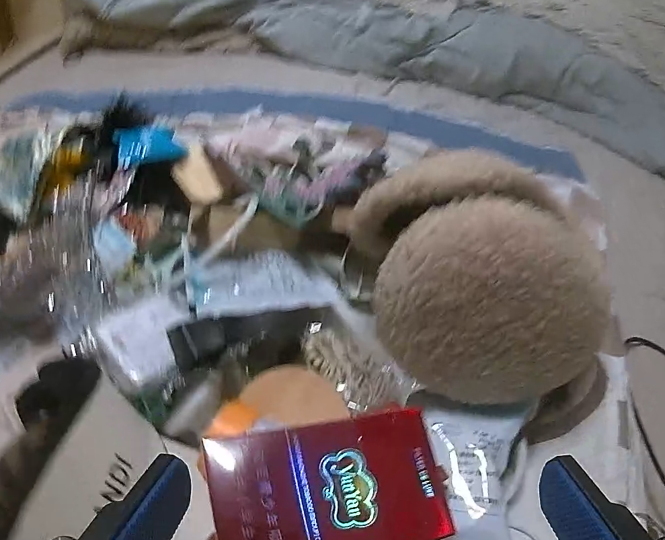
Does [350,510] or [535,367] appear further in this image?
[535,367]

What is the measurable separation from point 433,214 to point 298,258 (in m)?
0.121

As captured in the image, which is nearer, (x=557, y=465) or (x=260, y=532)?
(x=557, y=465)

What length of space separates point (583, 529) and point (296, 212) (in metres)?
0.235

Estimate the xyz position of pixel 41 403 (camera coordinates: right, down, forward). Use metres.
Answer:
(-0.174, 0.070, 0.193)

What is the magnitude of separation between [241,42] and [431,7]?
0.343 meters

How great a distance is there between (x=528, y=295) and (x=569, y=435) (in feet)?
0.368

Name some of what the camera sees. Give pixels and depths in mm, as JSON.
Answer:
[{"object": "red cigarette box", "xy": [329, 494], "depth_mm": 131}]

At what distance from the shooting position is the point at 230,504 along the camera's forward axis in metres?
0.128

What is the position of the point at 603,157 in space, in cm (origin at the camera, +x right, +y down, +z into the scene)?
(38.6, -18.0, 50.0)

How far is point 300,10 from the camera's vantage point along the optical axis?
0.621 metres

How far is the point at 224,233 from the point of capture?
244 mm

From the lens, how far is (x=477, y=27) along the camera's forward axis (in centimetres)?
54.3

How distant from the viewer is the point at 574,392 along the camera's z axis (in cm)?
22.0

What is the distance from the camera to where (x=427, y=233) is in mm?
171

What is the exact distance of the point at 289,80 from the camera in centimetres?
58.4

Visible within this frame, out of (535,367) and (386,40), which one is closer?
(535,367)

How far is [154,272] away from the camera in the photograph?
0.839 ft
